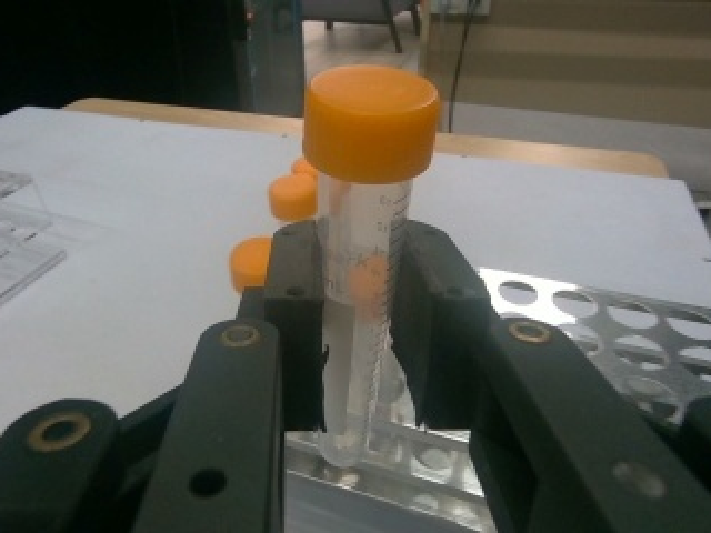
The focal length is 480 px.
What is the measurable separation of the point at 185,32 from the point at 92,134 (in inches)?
40.94

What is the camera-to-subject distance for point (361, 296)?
8.3cm

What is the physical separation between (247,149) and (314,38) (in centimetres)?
359.5

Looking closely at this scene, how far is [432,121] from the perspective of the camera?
2.59 inches

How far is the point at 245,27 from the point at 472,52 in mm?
731

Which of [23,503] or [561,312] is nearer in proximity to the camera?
[23,503]

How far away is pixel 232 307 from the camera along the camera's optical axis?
32.6cm

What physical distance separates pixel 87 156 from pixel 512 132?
1.981 m

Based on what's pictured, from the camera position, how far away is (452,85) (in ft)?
5.205

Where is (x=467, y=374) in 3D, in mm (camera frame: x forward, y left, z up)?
(81, -18, -18)

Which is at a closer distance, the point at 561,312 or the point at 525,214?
the point at 561,312

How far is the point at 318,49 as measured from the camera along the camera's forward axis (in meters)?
3.477

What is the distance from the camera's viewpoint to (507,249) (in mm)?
379

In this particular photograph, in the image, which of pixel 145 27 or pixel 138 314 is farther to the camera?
pixel 145 27

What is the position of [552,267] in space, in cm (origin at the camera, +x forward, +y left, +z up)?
(36.3, -14.3, -0.1)

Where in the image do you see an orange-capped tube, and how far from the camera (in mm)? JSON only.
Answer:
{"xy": [365, 267], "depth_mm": 78}

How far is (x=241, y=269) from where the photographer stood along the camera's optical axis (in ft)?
0.506

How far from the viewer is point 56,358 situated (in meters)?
0.287
